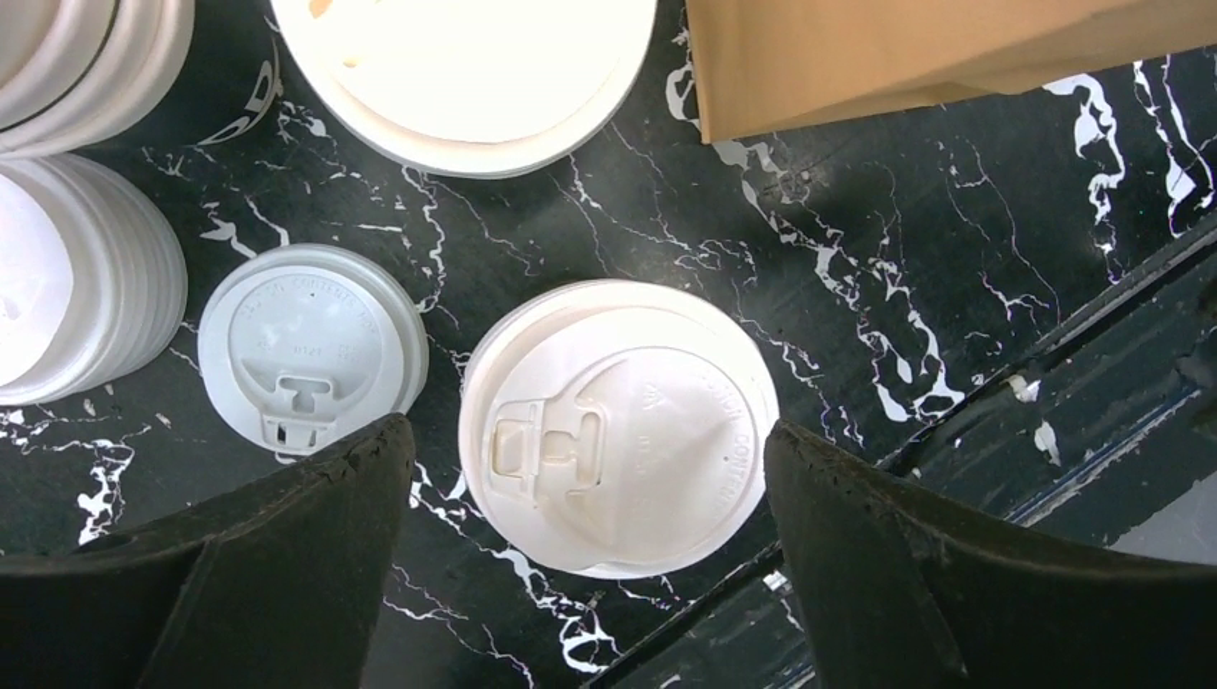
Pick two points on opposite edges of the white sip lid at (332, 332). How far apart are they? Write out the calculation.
Real span: about 8.5 cm
Edge pixels: (207, 389), (407, 299)
Span in the image = sqrt((407 - 207)^2 + (389 - 299)^2) = 219 px
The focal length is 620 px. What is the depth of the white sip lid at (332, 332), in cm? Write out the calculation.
Distance = focal length * real span / span in the image = 620 * 8.5 / 219 = 24.1 cm
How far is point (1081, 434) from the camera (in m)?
0.332
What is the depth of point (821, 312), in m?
0.293
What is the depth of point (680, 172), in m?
0.268
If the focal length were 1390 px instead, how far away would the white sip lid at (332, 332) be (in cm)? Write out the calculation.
Distance = focal length * real span / span in the image = 1390 * 8.5 / 219 = 53.9 cm
